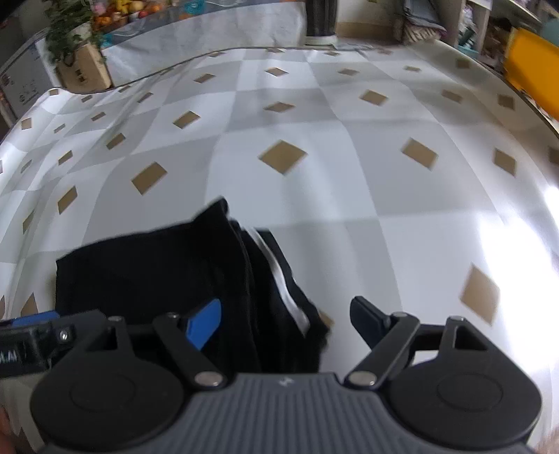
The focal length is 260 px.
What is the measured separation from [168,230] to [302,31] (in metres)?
1.538

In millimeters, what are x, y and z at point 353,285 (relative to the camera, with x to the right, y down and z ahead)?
(55, 36, 204)

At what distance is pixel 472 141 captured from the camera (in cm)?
31.0

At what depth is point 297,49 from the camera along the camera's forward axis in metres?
0.642

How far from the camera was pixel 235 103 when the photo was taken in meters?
0.437

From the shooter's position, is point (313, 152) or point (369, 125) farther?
point (369, 125)

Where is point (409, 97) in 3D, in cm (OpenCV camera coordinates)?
(23.3, -26.9, 39.1)

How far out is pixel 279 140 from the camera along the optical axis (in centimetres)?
30.5

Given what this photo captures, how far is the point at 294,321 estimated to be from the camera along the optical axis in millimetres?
170

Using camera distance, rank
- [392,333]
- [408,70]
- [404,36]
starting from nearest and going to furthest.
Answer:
[392,333]
[408,70]
[404,36]

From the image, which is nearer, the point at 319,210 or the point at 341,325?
the point at 341,325

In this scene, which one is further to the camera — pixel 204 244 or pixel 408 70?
pixel 408 70

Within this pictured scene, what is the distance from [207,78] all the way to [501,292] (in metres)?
0.666

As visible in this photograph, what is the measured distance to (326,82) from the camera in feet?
1.577

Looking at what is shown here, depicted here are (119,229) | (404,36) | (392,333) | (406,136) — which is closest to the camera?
(392,333)

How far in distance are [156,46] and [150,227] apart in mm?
1519

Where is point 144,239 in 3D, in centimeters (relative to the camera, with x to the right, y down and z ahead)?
(-12.4, -0.2, 20.7)

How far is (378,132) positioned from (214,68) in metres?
0.484

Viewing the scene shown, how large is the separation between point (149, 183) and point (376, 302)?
28.5 centimetres

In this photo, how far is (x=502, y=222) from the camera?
0.230 m

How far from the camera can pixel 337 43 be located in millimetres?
1253

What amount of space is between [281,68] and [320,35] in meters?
1.083

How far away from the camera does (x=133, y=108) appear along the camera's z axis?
501mm
